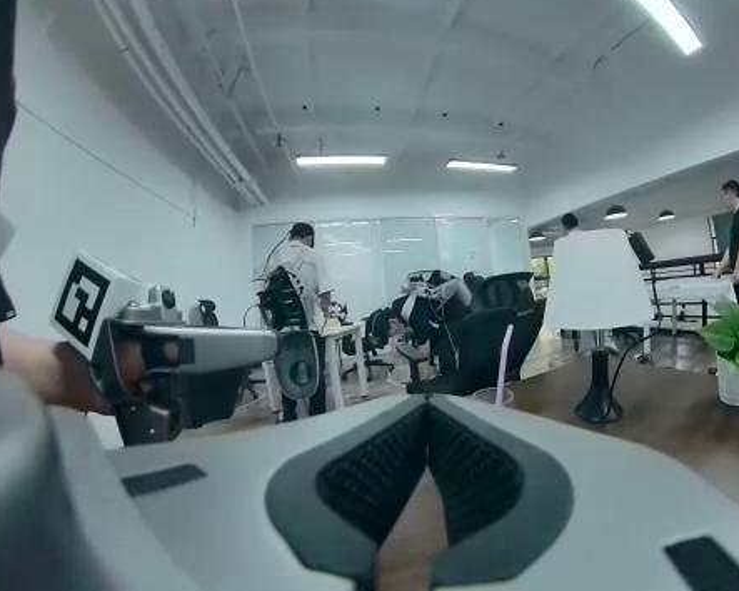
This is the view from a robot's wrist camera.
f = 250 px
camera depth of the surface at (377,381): 9.8 ft
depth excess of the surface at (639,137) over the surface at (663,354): 0.8 ft
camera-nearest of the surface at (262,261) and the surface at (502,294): The surface at (502,294)
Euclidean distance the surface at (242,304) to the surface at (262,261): 2.6 ft
